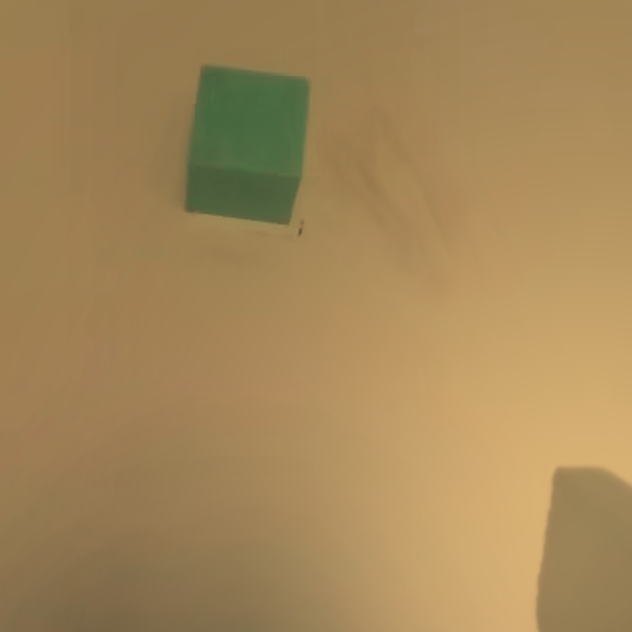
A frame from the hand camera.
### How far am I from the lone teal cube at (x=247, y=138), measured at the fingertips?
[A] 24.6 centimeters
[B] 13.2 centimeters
A

